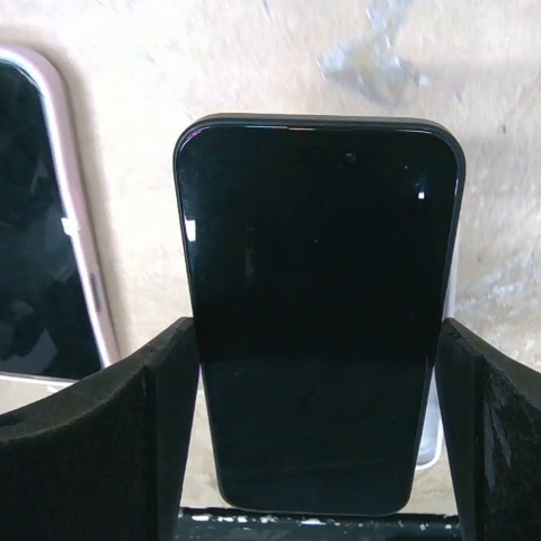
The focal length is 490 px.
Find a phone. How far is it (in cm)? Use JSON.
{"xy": [318, 248], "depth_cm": 12.7}
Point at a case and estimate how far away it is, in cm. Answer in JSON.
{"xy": [432, 450], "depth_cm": 26.0}
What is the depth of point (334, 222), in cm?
12.4
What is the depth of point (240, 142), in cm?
11.5
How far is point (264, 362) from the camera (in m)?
0.146
